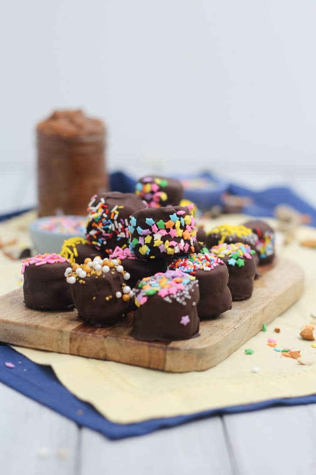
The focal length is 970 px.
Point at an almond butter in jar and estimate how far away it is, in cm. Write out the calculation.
Location: (70, 162)
Opposite edges: (64, 213), (75, 111)
Span in pixels = √((75 - 64)² + (213 - 111)²) = 103 px
Actual span ≈ 9.9 cm
Distance = focal length × actual span / span in pixels = 970 × 9.9 / 103 = 93.2 cm
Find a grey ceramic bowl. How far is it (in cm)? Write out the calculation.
Location: (56, 234)
Opposite edges: (31, 240), (85, 221)
Span in pixels = √((85 - 31)² + (240 - 221)²) = 57 px
Actual span ≈ 4.6 cm
Distance = focal length × actual span / span in pixels = 970 × 4.6 / 57 = 78.3 cm
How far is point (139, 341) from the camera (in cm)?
57.5
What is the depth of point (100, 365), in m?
0.580
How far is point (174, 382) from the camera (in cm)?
56.4
